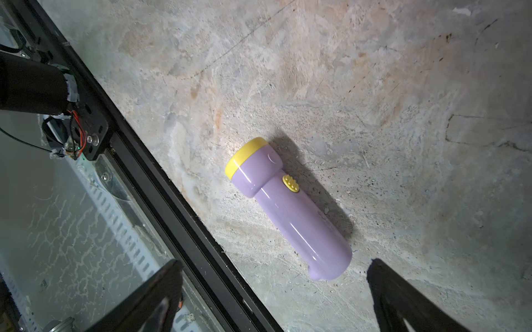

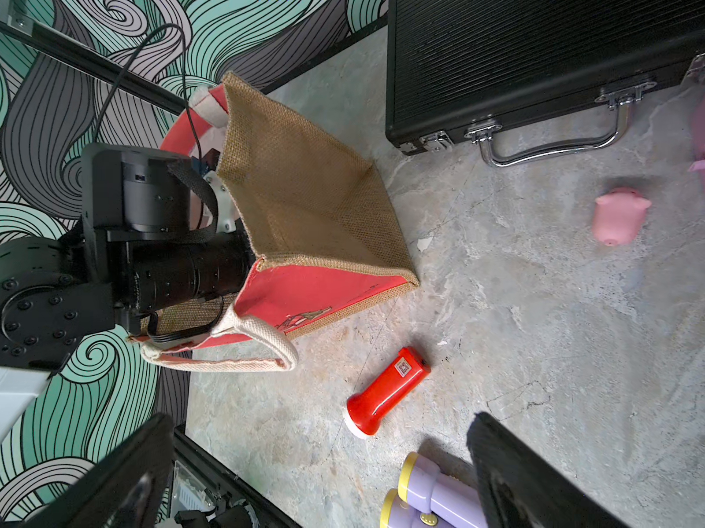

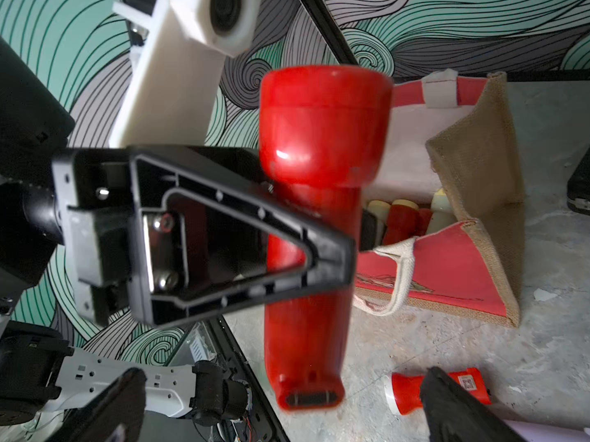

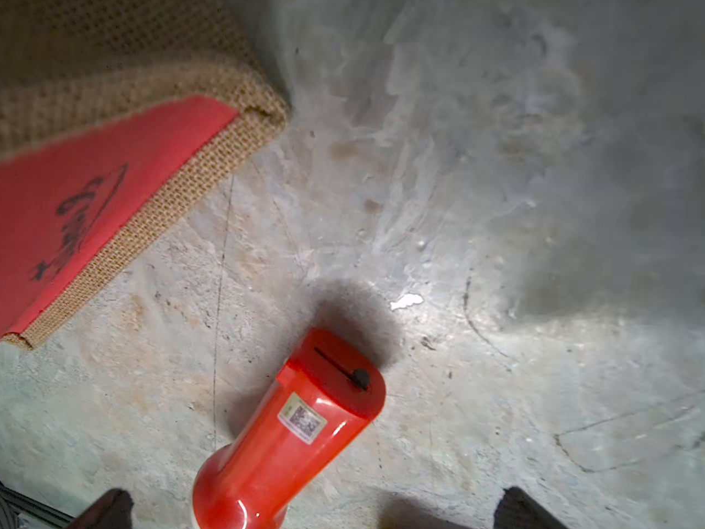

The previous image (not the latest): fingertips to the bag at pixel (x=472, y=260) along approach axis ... 16.4 cm
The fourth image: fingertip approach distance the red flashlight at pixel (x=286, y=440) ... 3.7 cm
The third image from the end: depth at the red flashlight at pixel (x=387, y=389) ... 34.5 cm
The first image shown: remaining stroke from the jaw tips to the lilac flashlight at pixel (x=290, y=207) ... 5.3 cm
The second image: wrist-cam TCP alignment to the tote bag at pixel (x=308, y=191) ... 0.8 cm to the left / 0.6 cm up
